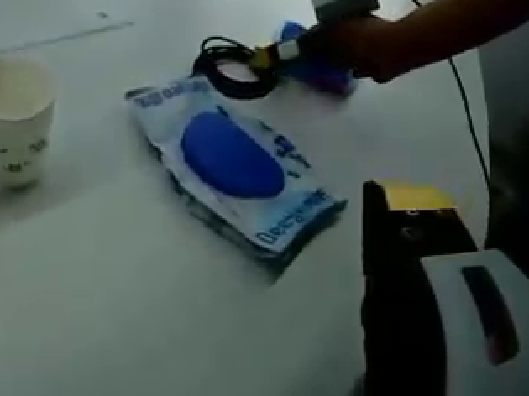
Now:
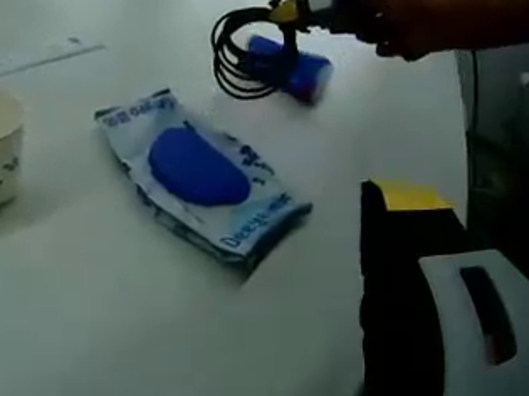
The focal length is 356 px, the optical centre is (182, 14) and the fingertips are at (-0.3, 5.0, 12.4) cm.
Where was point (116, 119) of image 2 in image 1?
[148, 101]
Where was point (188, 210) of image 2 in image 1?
[222, 201]
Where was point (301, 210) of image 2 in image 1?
[336, 207]
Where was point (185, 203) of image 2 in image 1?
[219, 194]
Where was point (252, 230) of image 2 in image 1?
[288, 226]
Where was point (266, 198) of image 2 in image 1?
[301, 193]
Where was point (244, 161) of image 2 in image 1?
[278, 152]
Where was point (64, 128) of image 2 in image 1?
[93, 106]
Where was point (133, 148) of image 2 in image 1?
[165, 132]
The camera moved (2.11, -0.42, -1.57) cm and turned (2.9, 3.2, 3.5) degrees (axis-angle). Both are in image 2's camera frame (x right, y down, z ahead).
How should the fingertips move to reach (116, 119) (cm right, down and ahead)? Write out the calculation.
In image 1: (148, 101)
Lens distortion: too large to triangulate
Depth ≈ 34.7 cm
Right of the camera ≈ -6.7 cm
Down from the camera ≈ 10.7 cm
Offset = (right, down, depth) − fingertips = (-6.7, 10.7, 34.7) − (-0.3, 5.0, 12.4) = (-6.4, 5.7, 22.3) cm
Between the fingers? no
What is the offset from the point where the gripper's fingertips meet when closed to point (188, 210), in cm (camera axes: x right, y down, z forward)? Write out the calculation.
In image 1: (222, 201)
Lens distortion: too large to triangulate
Depth ≈ 26.1 cm
Right of the camera ≈ 0.5 cm
Down from the camera ≈ 16.1 cm
Offset = (right, down, depth) − fingertips = (0.5, 16.1, 26.1) − (-0.3, 5.0, 12.4) = (0.8, 11.1, 13.7) cm
Between the fingers? no
